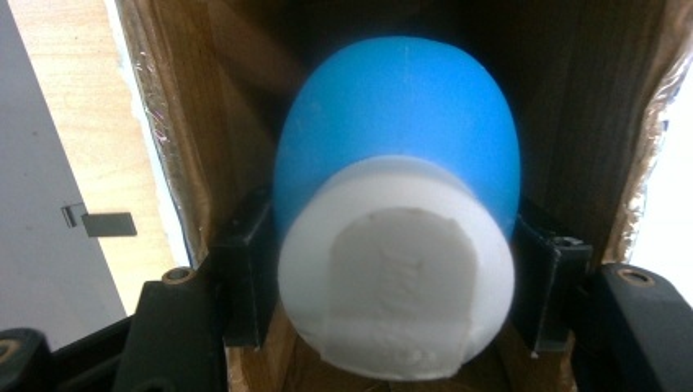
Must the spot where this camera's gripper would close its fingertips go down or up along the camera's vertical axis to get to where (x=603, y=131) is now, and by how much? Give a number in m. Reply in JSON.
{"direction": "up", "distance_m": 0.022}

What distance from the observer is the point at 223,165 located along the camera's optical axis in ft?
0.259

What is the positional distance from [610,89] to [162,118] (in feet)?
0.311

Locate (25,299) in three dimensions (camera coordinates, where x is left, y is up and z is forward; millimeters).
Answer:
(1100, -354, 1205)

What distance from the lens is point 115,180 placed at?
0.283 m

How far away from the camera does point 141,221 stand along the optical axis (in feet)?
0.968

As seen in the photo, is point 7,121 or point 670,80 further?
point 7,121

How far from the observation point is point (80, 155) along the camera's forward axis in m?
0.278

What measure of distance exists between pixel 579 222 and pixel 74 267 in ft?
4.668

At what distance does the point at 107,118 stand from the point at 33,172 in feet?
3.403

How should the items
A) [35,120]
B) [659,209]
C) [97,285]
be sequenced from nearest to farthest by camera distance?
[659,209]
[35,120]
[97,285]

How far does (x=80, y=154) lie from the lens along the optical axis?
277mm

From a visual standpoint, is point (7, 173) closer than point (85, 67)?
No

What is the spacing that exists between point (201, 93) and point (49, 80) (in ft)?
0.897

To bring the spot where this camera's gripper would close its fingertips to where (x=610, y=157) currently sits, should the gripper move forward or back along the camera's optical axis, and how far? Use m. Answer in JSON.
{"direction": "back", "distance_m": 0.037}

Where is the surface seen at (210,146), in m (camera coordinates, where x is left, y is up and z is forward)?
(0.030, 0.011, 0.078)

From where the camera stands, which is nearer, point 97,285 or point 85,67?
point 85,67

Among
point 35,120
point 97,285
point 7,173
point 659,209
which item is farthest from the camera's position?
point 97,285

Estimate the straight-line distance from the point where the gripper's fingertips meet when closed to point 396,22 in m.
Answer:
0.152

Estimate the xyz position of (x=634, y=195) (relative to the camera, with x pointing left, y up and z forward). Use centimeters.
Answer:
(-5.9, 0.0, 7.2)

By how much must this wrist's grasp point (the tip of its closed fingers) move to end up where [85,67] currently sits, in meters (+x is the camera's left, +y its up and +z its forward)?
(0.195, 0.099, 0.136)

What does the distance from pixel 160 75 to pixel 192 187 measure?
0.079 feet

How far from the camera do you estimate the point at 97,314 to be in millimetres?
1203

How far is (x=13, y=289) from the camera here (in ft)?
3.910

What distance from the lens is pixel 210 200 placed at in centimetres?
7.2

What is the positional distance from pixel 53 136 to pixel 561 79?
1230 millimetres

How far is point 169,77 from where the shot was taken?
7.1 centimetres
